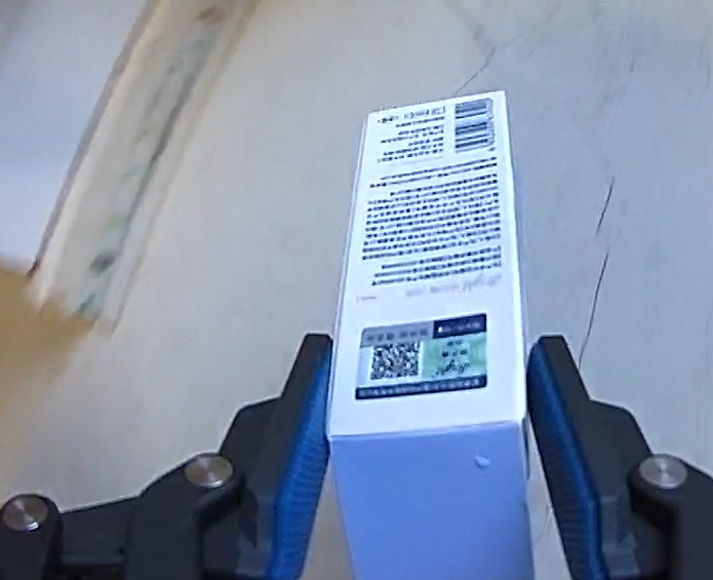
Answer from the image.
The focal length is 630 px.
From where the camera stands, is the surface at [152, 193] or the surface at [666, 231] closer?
the surface at [666, 231]

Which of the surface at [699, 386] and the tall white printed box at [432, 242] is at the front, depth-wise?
the tall white printed box at [432, 242]

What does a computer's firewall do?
Filters network traffic

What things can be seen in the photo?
White box, gripper fingers, pale cracked surface

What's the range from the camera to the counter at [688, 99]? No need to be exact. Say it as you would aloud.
eight inches

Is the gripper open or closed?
The gripper is partly open, with its two fingers on either side of a box.

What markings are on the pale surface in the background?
It has thin, dark crack-like lines running across it.

